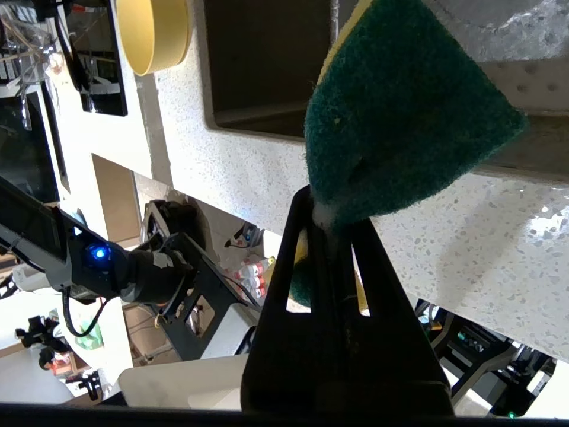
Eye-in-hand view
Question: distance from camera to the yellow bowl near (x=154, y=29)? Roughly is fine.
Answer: About 42 centimeters.

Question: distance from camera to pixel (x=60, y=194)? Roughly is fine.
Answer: About 133 centimeters.

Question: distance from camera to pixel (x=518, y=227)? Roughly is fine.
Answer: About 21 centimeters.

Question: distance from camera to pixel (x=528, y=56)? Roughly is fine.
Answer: About 36 centimeters.

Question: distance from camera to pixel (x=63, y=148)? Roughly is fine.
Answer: About 125 centimeters.

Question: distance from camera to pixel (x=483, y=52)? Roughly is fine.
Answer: About 39 centimeters.

